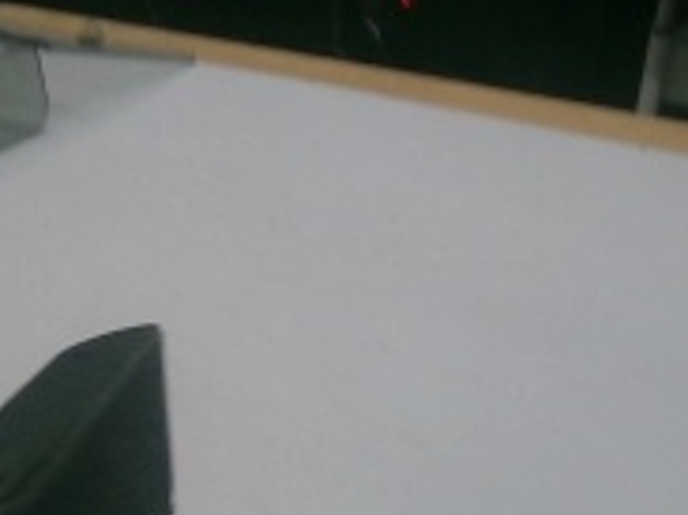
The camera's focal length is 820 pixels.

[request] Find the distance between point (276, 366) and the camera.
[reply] 10.4 inches
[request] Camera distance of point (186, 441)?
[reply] 9.2 inches
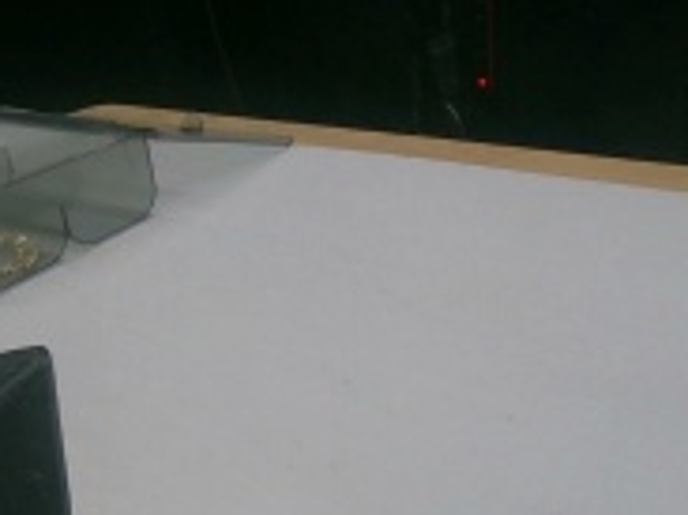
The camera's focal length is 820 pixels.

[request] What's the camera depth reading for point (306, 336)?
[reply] 12.4 inches
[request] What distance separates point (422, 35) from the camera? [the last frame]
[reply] 76.2 inches
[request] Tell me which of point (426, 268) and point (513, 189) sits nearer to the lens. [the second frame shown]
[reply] Point (426, 268)
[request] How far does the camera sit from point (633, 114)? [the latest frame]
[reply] 73.6 inches
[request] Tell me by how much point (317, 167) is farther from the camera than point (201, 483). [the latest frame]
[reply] 10.5 inches
